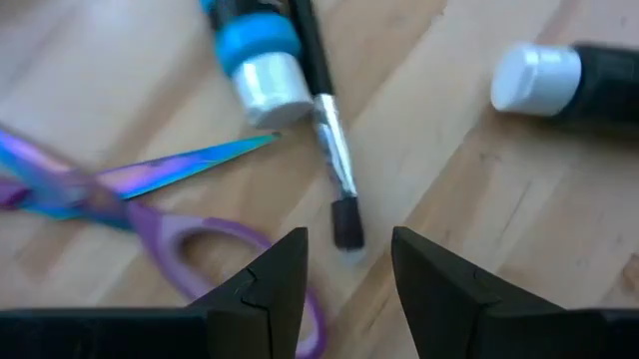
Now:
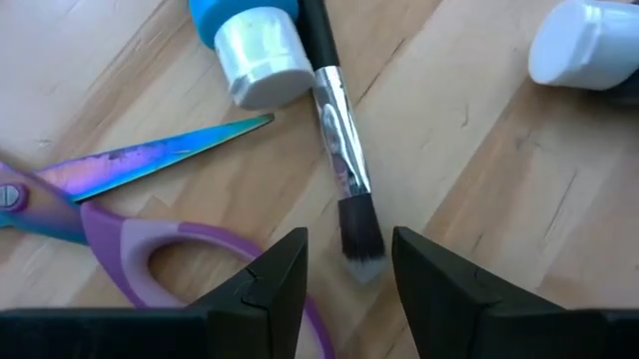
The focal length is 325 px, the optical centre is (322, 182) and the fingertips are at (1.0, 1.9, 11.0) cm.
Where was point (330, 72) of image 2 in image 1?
[326, 99]
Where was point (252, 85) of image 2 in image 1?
[263, 112]
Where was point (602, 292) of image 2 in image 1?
[550, 280]
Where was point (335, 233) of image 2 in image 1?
[327, 228]
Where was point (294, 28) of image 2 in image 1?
[298, 67]
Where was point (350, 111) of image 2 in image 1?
[342, 129]
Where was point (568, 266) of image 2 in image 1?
[521, 258]
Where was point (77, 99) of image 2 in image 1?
[125, 118]
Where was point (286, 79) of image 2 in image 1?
[290, 108]
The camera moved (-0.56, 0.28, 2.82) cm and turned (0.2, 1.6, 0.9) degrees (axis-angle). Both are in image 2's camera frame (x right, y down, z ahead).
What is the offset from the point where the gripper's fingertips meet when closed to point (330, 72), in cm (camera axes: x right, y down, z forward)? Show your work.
Same point in image 1: (326, 99)
Lens distortion: small
Corrected for the turn = (326, 99) rotated by (-0.2, -1.6, -0.9) degrees = (316, 100)
Parallax in y = 100 − 72 = 28 px
Pixels from centre = 100 − 182 = -82 px
Depth = (focal length × move down − pixels from centre × move ahead) / parallax = (325 × 0.28 − (-82) × 2.82) / 28 = (91 − (-231.24)) / 28 = 322.24 / 28 = 11.5 cm
Right of the camera = (x − centre x) × depth / focal length = (330 − 322) × 11.5 / 325 = 0.3 cm
Down from the camera = (y − centre y) × depth / focal length = (72 − 182) × 11.5 / 325 = -3.9 cm
From the fingertips = (right, down, depth) − fingertips = (0.3, -3.9, 11.5) − (1.0, 1.9, 11.0) = (-0.7, -5.8, 0.5) cm
Would the fingertips close on that exact spot? no
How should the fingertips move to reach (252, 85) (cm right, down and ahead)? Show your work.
Same point in image 1: (263, 112)
Lens distortion: small
Corrected for the turn = (263, 112) rotated by (-0.2, -1.6, -0.9) degrees = (253, 114)
Parallax in y = 114 − 85 = 29 px
Pixels from centre = 114 − 182 = -68 px
Depth = (focal length × move down − pixels from centre × move ahead) / parallax = (325 × 0.28 − (-68) × 2.82) / 29 = (91 − (-191.76)) / 29 = 282.76 / 29 = 9.8 cm
Right of the camera = (x − centre x) × depth / focal length = (252 − 322) × 9.8 / 325 = -2.1 cm
Down from the camera = (y − centre y) × depth / focal length = (85 − 182) × 9.8 / 325 = -2.9 cm
From the fingertips = (right, down, depth) − fingertips = (-2.1, -2.9, 9.8) − (1.0, 1.9, 11.0) = (-3.1, -4.8, -1.2) cm
Would the fingertips close on that exact spot? no
